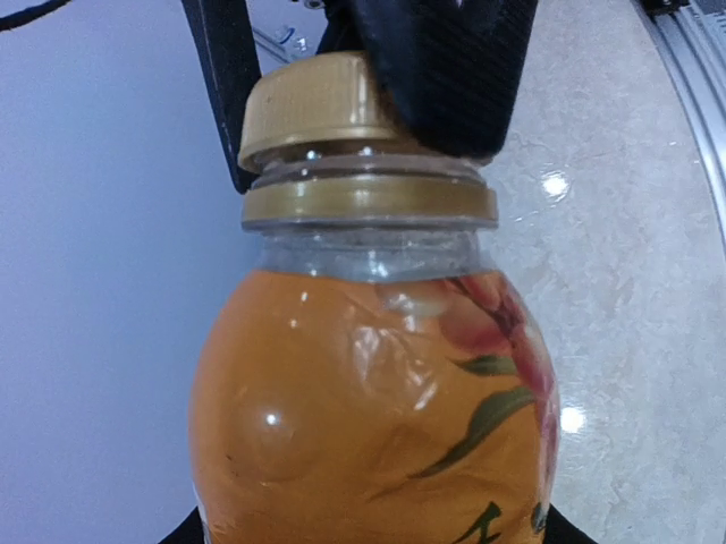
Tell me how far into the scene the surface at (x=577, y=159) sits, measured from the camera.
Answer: 0.401 m
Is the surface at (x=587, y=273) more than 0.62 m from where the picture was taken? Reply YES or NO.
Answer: NO
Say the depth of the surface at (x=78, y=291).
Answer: 0.507 m
